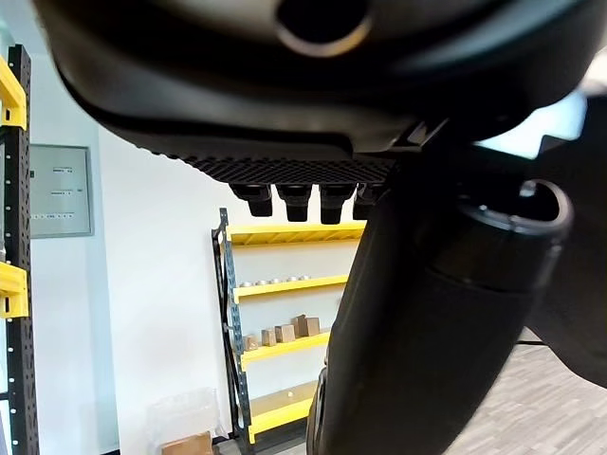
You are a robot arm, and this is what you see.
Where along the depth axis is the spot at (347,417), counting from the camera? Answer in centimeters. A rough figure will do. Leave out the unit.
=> 7
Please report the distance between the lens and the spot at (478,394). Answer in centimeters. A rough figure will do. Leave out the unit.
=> 7
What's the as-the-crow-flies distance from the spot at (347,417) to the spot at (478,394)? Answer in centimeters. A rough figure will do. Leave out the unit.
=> 3
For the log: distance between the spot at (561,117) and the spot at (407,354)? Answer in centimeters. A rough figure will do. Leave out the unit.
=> 6
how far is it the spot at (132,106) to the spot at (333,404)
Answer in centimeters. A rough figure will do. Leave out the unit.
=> 8
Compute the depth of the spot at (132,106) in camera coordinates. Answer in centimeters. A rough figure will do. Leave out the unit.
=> 5
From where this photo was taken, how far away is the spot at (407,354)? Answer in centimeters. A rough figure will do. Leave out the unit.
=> 6
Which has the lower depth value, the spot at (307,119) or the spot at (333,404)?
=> spot at (307,119)
